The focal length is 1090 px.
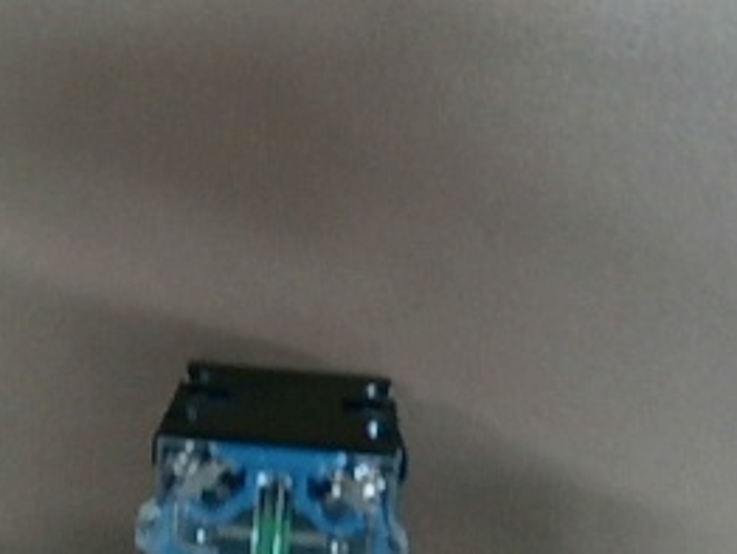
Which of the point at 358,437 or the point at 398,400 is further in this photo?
the point at 398,400

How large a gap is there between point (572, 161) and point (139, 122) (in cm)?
6.3

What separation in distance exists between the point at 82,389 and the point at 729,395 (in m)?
0.101

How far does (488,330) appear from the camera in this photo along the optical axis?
168 millimetres

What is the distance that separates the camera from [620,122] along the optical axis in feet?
0.521

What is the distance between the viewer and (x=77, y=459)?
17.3 centimetres

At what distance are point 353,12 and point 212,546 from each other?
77mm

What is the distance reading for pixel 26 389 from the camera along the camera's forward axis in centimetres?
16.9

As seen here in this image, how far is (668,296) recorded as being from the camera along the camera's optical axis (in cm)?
16.7

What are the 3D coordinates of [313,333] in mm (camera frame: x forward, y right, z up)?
(168, -9, -9)

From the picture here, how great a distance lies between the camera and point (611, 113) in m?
0.158

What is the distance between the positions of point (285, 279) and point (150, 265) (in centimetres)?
2.1

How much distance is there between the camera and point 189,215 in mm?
162

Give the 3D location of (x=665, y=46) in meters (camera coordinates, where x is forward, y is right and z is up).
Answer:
(0.156, 0.041, 0.032)

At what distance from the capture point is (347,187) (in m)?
0.161

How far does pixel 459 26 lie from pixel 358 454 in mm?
61

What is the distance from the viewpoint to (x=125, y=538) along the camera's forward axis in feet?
0.583

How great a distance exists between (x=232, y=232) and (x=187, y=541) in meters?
0.046

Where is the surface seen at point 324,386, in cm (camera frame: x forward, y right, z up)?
(16.5, -0.7, -1.7)

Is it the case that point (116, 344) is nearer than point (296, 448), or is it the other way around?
point (296, 448)
